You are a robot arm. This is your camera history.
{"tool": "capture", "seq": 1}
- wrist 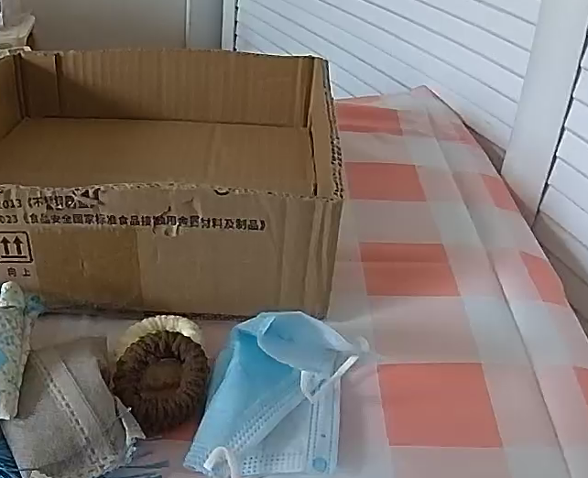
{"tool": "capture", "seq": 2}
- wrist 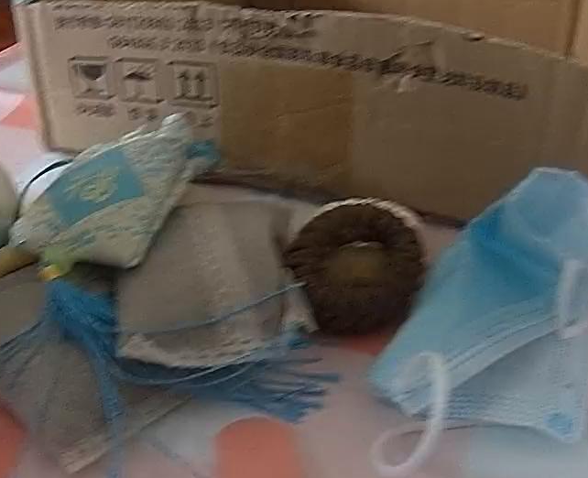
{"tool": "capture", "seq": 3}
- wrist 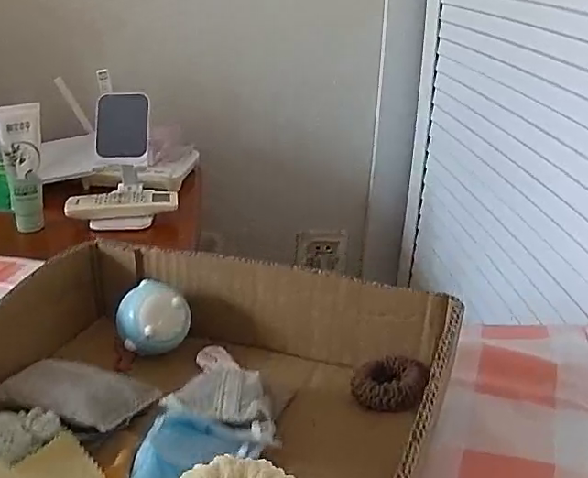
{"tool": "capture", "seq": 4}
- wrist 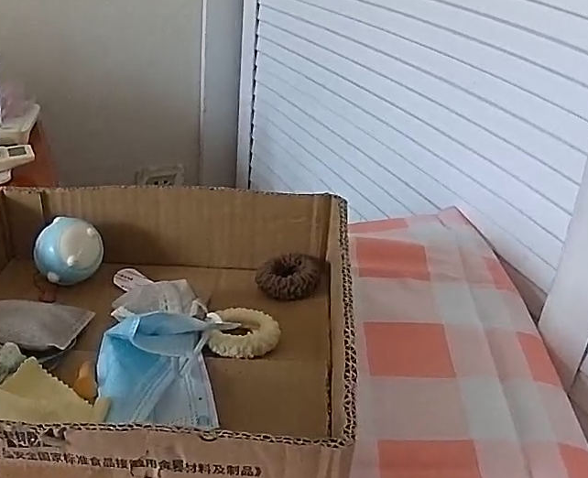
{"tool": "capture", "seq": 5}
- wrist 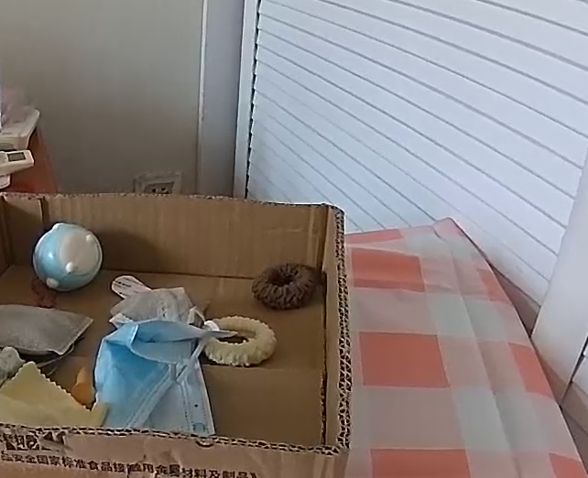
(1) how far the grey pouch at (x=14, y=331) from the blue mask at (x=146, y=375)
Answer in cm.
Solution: The direct distance between the grey pouch at (x=14, y=331) and the blue mask at (x=146, y=375) works out to 8.7 centimetres.
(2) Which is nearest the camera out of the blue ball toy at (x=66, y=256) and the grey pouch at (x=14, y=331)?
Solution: Between the blue ball toy at (x=66, y=256) and the grey pouch at (x=14, y=331), the one that comes first in depth is the grey pouch.
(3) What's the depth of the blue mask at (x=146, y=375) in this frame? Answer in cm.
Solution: The scene depth at the blue mask at (x=146, y=375) is 35.2 centimetres.
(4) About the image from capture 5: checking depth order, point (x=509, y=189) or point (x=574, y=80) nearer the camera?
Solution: Between point (x=509, y=189) and point (x=574, y=80), the one more in the foreground is point (x=574, y=80).
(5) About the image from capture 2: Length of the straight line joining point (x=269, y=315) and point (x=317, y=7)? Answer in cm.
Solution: The vector from point (x=269, y=315) to point (x=317, y=7) has a length of 34.6 centimetres.
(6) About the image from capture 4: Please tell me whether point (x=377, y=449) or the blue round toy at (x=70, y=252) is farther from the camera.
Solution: In terms of distance to the camera, between point (x=377, y=449) and the blue round toy at (x=70, y=252) the larger belongs to the blue round toy at (x=70, y=252).
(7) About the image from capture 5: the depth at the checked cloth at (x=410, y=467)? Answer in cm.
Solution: The scene depth at the checked cloth at (x=410, y=467) is 35.2 centimetres.
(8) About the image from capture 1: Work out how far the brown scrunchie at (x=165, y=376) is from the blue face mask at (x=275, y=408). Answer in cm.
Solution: Straight-line distance, the brown scrunchie at (x=165, y=376) to the blue face mask at (x=275, y=408): 5.2 centimetres.
